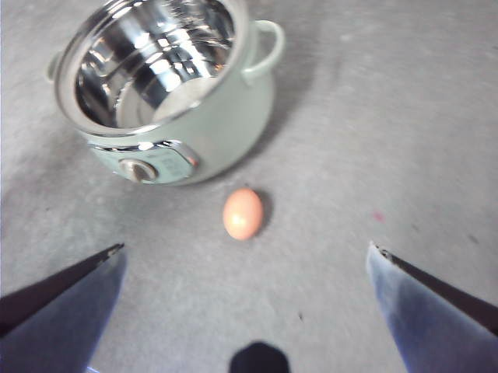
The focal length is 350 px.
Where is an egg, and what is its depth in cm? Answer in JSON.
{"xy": [243, 213], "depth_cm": 37.9}
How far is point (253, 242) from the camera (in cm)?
40.0
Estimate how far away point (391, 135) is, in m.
0.407
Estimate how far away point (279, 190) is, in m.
0.419
